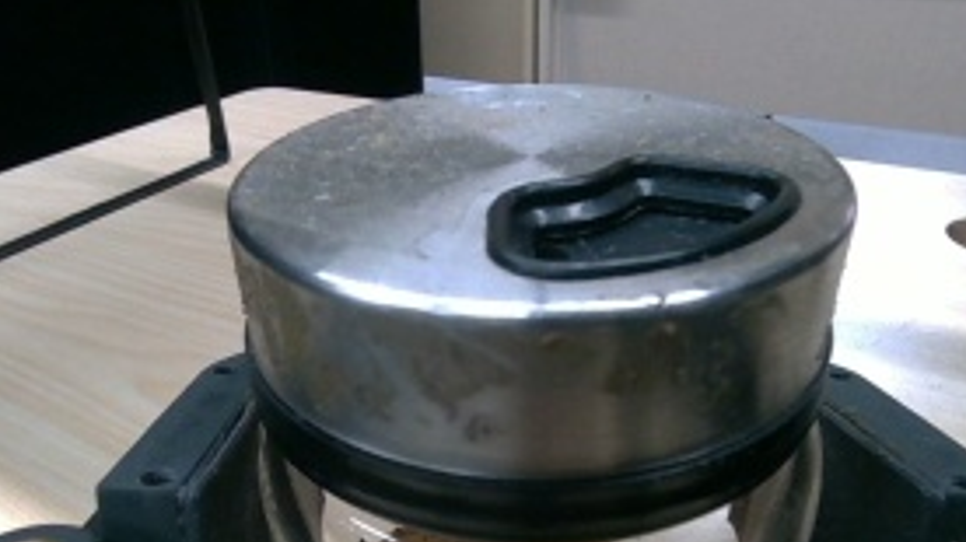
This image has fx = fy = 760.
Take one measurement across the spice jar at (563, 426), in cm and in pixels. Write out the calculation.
True size ≈ 4.1 cm
Edge pixels: (264, 426), (810, 426)
Apparent size = 810 - 264 = 546 px
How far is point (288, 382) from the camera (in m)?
0.052
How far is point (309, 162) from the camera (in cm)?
6.1
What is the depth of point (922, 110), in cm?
137.7
